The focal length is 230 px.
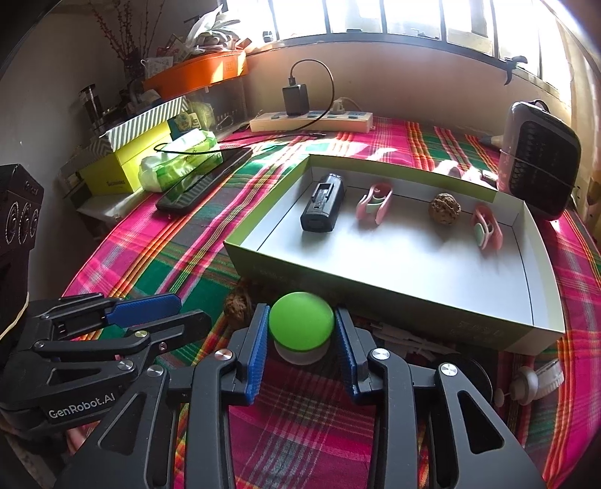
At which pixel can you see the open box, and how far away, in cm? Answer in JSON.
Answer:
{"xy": [375, 286], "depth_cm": 10.9}

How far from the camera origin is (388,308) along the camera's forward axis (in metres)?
0.115

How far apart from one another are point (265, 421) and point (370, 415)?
0.186 feet

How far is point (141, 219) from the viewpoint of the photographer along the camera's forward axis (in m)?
0.267

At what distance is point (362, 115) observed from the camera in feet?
1.213

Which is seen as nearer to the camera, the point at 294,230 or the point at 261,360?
the point at 261,360

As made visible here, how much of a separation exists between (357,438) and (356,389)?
0.056m

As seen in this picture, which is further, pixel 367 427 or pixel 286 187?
pixel 286 187

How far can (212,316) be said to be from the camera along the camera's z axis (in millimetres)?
153

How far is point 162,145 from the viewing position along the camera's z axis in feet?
1.159

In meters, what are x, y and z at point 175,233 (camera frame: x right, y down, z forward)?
(-0.135, -0.020, 0.229)

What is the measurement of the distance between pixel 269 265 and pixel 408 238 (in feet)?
0.379

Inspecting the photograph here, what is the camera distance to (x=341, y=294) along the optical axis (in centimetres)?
12.5

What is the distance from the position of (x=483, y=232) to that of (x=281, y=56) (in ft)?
1.964

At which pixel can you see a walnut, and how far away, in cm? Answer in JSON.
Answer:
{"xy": [238, 304], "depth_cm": 13.0}

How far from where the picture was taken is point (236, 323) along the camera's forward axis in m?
0.128

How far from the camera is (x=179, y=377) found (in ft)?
0.221

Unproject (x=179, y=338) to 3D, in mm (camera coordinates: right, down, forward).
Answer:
(-63, 45, 105)

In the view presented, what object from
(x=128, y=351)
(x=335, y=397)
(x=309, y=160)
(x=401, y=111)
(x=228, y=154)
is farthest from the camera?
(x=401, y=111)
